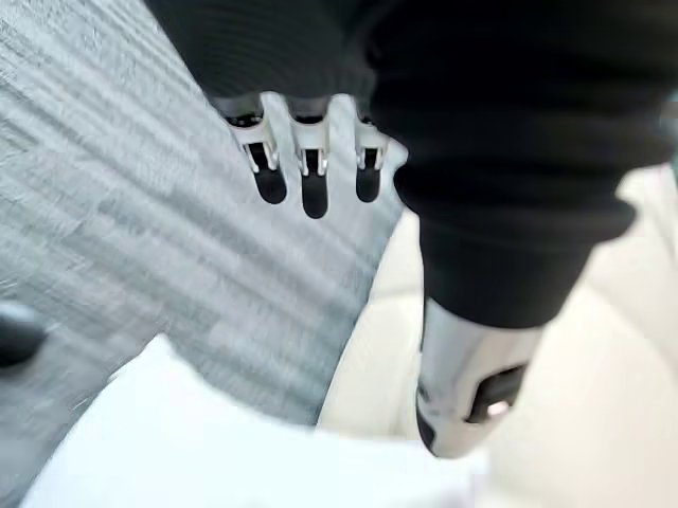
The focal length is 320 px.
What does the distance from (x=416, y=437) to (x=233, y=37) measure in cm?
36.1

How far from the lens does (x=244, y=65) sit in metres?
0.07

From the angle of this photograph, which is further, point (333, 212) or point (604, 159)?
point (333, 212)

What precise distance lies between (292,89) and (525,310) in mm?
73

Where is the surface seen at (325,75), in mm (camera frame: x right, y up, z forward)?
(-5, 41, 71)

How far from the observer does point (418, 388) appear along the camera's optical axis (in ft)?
0.32

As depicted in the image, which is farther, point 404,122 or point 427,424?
point 427,424

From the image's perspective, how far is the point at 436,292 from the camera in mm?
70

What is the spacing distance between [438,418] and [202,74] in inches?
4.43

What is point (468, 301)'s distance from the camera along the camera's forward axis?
6.5cm

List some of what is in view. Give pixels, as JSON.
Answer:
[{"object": "white cushion", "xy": [213, 446]}]

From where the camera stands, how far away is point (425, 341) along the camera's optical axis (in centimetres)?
8.4

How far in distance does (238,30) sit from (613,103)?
0.219 ft

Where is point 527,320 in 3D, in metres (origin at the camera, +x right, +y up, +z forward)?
(0.035, -0.012, 0.063)

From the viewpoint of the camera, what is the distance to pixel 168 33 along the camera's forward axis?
0.245ft

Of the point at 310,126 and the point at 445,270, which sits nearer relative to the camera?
the point at 445,270

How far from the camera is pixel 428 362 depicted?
8.5 cm

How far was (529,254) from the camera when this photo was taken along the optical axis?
0.06 m
